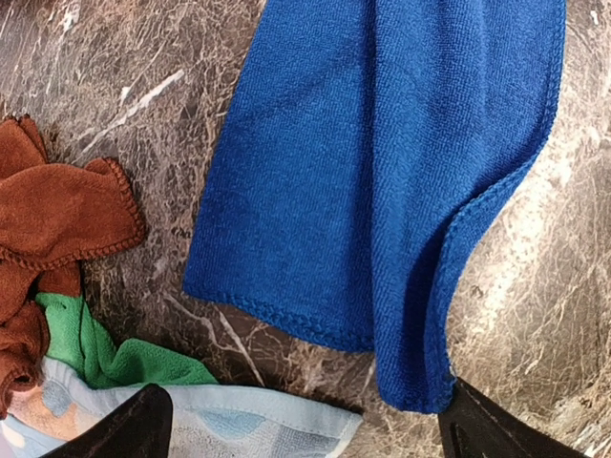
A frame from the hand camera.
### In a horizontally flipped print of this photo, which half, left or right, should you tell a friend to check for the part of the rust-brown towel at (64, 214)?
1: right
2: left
1

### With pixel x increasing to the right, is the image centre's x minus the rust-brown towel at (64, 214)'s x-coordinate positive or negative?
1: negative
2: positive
2

